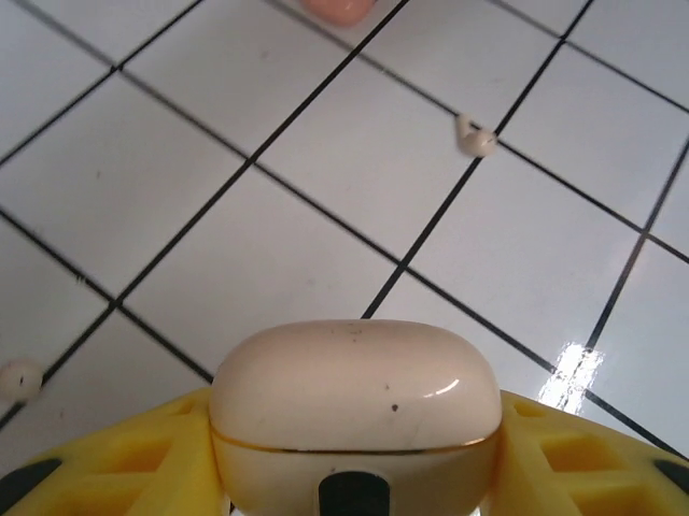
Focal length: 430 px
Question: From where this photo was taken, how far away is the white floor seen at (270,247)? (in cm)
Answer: 21.7

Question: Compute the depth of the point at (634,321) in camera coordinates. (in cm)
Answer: 22.0

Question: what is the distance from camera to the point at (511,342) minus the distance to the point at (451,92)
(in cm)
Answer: -4.8

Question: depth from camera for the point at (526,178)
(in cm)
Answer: 24.3

